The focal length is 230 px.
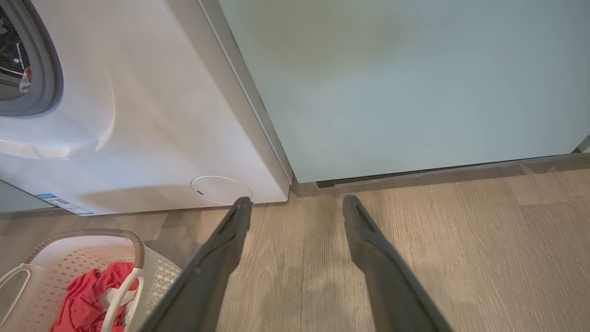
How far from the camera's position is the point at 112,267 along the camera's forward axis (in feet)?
1.42

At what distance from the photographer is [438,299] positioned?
0.31m

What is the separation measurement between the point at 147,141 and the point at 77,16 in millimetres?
160

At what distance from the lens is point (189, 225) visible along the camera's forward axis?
0.51 meters

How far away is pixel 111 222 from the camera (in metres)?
0.58

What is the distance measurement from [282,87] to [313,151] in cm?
11.1

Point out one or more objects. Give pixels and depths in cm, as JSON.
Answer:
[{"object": "pale wood-grain floor", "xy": [461, 253], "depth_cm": 34.0}, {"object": "white front-loading washing machine", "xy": [138, 115], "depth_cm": 27.1}, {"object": "flat pale teal cabinet", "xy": [392, 82], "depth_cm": 22.7}, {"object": "grey rubber door seal", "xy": [50, 69], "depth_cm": 24.3}]

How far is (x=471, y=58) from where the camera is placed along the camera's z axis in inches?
7.97

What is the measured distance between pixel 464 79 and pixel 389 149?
117mm

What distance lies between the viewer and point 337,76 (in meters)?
0.22

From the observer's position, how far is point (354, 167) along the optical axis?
13.63 inches

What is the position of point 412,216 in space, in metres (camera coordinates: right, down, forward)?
(0.206, 0.085, 0.393)

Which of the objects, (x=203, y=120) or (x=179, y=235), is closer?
(x=203, y=120)

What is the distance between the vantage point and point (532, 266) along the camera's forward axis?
0.30 metres

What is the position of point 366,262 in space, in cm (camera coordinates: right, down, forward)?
(2.5, 3.3, 7.9)

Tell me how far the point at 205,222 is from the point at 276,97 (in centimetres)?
37.3

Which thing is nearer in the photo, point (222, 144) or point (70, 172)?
point (222, 144)

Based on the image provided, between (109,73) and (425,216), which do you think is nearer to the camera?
(109,73)
